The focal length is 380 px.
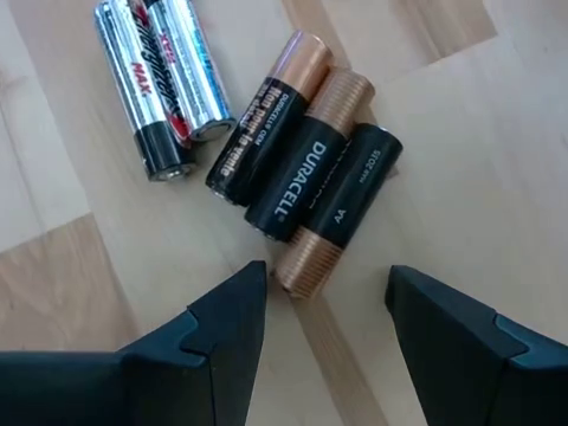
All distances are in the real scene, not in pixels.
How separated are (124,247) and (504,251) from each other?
0.11 metres

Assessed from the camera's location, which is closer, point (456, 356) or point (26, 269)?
point (456, 356)

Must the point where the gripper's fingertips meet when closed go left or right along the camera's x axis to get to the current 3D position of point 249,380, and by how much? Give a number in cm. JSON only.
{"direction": "left", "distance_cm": 2.2}

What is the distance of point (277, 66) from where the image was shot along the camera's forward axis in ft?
0.34

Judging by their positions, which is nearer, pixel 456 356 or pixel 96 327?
pixel 456 356

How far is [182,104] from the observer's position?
0.10m

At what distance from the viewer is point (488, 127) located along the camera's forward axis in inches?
4.28

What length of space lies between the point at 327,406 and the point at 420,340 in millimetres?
40

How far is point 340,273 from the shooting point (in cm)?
10.9

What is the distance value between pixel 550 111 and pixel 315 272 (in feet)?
0.27

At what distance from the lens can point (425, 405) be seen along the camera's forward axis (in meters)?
0.08

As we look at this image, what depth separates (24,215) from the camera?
11.5 cm

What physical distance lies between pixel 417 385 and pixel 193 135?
0.275 feet

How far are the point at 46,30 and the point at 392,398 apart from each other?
0.489 ft

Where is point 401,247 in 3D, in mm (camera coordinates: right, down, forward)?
(34, 10, 109)

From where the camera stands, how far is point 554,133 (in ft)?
0.35

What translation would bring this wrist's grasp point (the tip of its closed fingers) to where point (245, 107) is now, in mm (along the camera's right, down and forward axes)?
(-25, -51, 4)

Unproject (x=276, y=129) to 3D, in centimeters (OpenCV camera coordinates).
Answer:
(-0.2, -2.1, 9.9)

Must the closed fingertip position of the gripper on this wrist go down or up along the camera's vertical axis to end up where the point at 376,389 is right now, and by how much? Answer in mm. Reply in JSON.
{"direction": "down", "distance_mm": 30}

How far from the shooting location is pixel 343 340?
108 mm

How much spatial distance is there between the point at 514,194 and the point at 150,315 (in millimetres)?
110

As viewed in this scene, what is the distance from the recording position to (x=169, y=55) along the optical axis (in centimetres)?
10.1

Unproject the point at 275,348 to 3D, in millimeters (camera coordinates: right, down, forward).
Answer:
(-2, 39, 109)

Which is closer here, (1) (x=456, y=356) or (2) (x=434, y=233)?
(1) (x=456, y=356)

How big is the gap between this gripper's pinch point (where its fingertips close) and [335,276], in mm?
2
